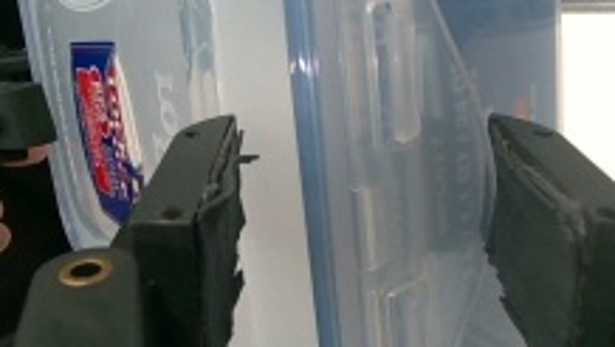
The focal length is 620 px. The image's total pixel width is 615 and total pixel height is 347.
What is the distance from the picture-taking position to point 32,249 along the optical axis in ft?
4.073

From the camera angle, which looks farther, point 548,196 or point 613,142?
point 613,142

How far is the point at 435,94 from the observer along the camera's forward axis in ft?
0.338

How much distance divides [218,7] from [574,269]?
88mm

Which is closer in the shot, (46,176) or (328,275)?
(328,275)

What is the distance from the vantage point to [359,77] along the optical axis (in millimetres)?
90

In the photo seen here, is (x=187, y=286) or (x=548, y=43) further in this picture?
(x=548, y=43)

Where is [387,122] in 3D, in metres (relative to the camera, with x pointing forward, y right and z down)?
(0.094, 0.012, -0.008)

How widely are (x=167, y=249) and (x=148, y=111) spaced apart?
0.124 metres

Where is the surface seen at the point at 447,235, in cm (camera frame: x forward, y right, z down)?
(11.5, 2.6, 1.1)

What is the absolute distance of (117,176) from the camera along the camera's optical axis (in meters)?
0.224

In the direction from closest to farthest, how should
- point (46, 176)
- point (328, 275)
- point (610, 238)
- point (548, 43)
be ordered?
point (610, 238) → point (328, 275) → point (548, 43) → point (46, 176)

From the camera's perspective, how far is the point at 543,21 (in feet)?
0.453

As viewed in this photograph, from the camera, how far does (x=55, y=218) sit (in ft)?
4.109

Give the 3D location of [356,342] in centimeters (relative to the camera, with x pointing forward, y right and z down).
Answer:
(10.2, 0.8, 2.7)

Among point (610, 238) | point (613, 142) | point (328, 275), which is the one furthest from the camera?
point (613, 142)

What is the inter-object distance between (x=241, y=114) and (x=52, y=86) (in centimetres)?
15.6

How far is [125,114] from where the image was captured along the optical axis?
0.674 feet

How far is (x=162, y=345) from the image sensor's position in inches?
3.08

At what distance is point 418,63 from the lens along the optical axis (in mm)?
97

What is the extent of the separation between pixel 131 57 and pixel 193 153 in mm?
110

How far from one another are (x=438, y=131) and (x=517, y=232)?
0.077ft
